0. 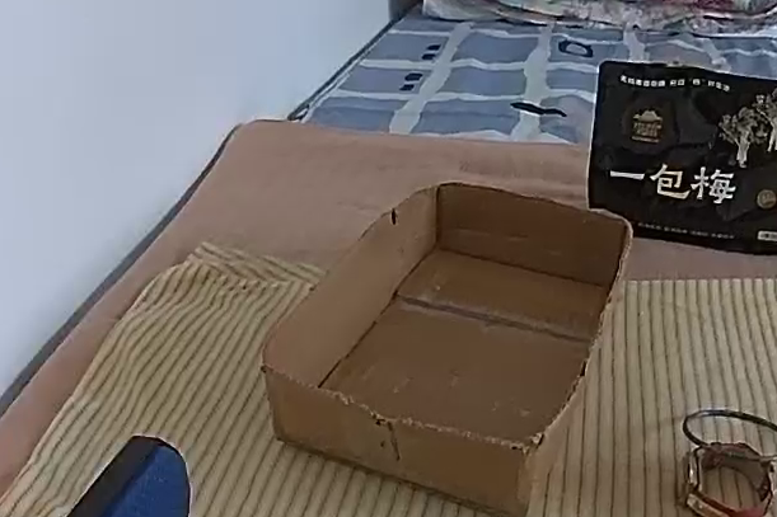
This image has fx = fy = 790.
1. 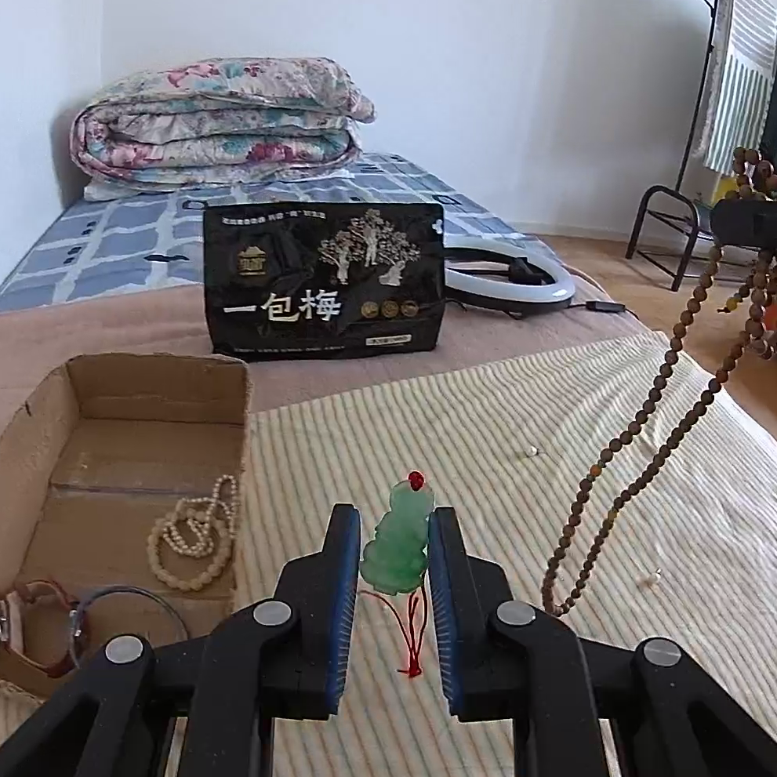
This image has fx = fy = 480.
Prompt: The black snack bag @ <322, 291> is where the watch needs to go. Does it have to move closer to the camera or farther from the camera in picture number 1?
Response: farther

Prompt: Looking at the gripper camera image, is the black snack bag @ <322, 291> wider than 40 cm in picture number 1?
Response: no

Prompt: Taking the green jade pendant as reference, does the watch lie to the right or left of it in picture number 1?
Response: left

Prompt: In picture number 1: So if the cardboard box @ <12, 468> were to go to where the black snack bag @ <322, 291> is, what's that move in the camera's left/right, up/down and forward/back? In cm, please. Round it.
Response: 19 to the right; 15 up; 20 forward

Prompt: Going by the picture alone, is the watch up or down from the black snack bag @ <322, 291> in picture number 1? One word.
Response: down

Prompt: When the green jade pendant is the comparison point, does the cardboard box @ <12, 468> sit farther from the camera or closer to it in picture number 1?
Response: farther

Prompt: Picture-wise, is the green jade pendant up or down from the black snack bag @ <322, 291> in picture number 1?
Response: down

